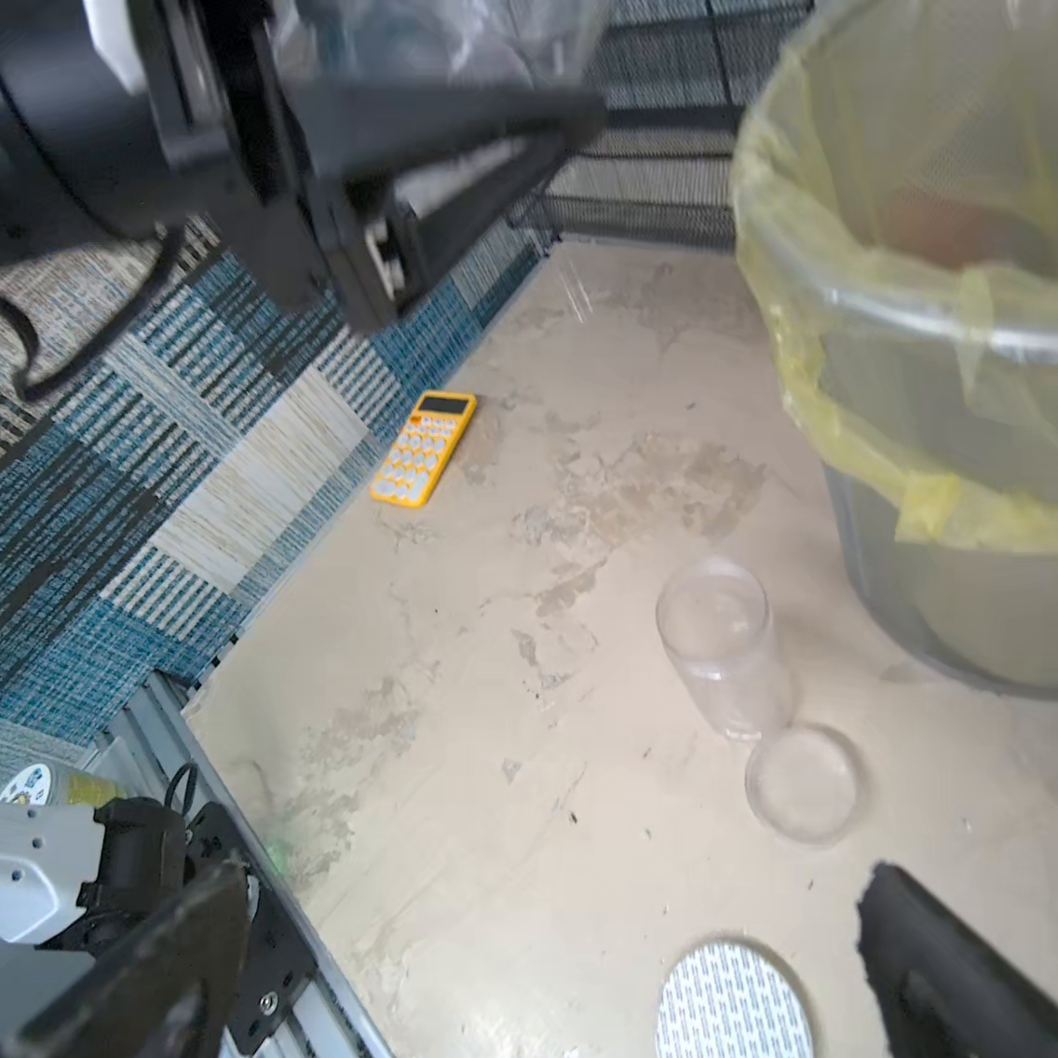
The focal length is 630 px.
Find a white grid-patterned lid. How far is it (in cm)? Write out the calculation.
Location: (735, 1030)
Endpoints: (656, 1028), (811, 1028)
Apparent size = 811 - 656 = 155 px
Actual size ~ 8.3 cm
Depth = focal length * actual size / apparent size = 630 * 8.3 / 155 = 33.7 cm
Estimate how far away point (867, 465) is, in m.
0.257
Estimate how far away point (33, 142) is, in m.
0.144
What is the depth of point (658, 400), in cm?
61.1
